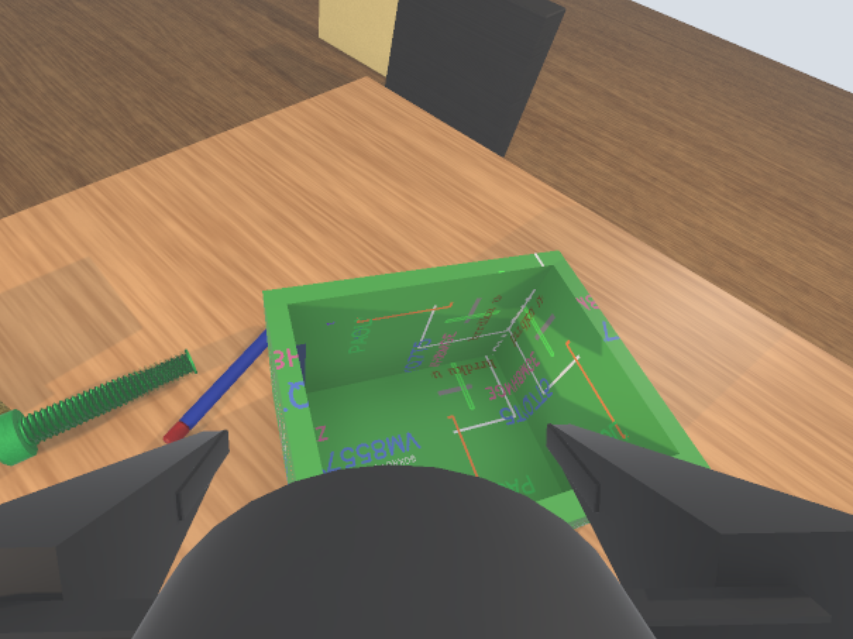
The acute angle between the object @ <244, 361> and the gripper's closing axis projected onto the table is 59°.
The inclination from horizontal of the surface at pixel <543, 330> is 90°.
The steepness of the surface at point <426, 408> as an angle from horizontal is 0°.
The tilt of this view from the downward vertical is 37°.
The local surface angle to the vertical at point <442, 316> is 0°.
